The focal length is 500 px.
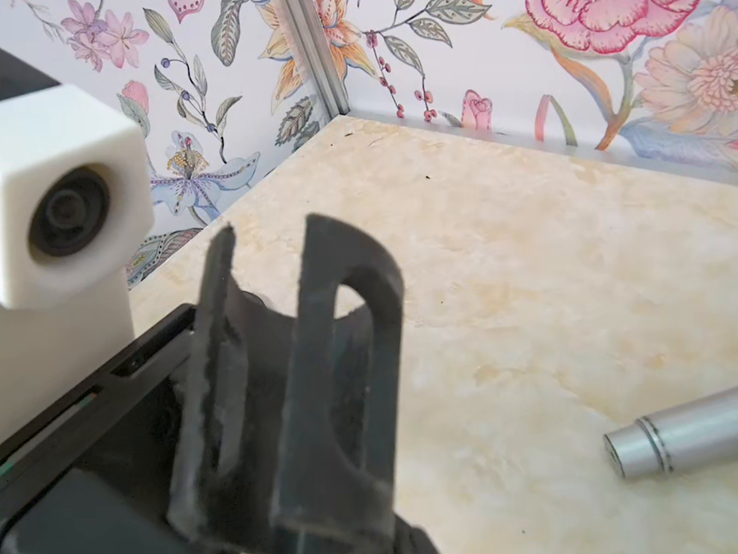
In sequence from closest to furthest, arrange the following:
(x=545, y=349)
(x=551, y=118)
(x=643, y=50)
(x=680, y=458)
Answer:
(x=680, y=458) → (x=545, y=349) → (x=643, y=50) → (x=551, y=118)

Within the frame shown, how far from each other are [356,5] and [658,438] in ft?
1.981

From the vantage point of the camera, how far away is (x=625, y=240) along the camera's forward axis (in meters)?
0.457

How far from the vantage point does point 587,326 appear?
0.410 metres

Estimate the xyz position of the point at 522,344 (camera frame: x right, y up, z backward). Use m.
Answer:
(0.120, -0.051, -0.416)

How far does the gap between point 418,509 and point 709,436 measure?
17.7 cm

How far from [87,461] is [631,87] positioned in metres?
0.548

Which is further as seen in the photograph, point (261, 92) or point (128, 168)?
point (261, 92)

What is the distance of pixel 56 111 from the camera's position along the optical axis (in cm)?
8.2

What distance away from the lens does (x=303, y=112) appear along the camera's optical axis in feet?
2.706

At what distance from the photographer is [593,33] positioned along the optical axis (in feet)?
1.641

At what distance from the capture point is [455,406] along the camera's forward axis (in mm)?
396

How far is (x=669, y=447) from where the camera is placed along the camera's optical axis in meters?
0.307

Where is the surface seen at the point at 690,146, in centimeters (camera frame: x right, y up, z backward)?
(30.1, 11.6, -51.0)

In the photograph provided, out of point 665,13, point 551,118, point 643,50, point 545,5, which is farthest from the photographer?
point 551,118

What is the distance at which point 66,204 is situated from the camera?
0.269 feet

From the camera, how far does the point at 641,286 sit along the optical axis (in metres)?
0.419

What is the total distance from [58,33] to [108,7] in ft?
0.224

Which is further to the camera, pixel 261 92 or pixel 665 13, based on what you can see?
pixel 261 92

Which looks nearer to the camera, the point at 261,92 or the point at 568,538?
the point at 568,538

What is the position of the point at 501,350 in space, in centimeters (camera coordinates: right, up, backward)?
(10.4, -5.5, -41.7)

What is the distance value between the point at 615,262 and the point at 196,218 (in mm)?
577

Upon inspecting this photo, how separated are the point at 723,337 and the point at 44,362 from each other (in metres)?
0.413
